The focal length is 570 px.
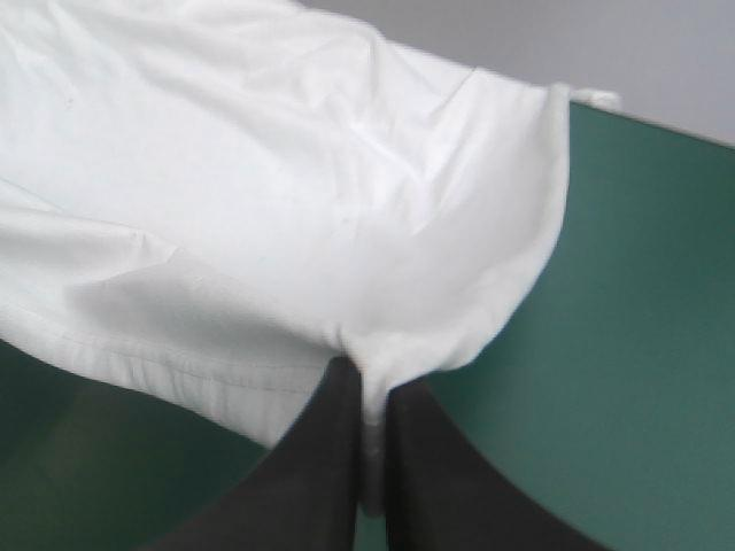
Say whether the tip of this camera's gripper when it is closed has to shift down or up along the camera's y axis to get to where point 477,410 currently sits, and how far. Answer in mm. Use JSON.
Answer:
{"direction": "down", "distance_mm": 61}

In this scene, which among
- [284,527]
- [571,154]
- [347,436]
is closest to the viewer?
[284,527]

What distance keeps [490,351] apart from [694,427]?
4.46 inches

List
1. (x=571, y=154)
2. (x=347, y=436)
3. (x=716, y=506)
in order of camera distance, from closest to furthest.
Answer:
(x=347, y=436), (x=716, y=506), (x=571, y=154)

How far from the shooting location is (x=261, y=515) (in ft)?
0.214

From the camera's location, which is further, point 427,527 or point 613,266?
point 613,266

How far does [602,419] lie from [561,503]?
0.051 m

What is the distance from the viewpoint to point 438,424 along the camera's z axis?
0.091 metres

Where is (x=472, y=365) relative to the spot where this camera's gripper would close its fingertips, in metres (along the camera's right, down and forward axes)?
(0.062, 0.038, 0.218)

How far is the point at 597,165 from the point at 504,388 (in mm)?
171

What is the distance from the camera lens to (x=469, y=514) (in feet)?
0.217

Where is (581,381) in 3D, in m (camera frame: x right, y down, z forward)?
(0.124, 0.077, 0.329)

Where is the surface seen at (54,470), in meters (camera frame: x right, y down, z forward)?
(-0.179, 0.128, 0.329)

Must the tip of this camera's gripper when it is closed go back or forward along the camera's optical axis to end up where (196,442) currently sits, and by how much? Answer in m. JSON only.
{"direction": "forward", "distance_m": 0.205}

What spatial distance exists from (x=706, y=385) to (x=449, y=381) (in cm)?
14.2

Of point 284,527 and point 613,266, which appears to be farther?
point 613,266

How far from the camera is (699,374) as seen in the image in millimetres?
324

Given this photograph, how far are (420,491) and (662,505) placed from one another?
0.941ft

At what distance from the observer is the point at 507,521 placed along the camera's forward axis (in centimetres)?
6.5

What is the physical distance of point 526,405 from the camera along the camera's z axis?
0.326m

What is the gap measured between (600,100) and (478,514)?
413 millimetres

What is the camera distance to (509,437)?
12.57 inches

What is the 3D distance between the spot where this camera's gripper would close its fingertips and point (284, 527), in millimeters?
61

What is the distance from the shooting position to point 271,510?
67 mm

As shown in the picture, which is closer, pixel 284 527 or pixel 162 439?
pixel 284 527

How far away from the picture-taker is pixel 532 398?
32.7 cm

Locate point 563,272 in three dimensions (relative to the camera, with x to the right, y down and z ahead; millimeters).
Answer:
(124, 15, 360)
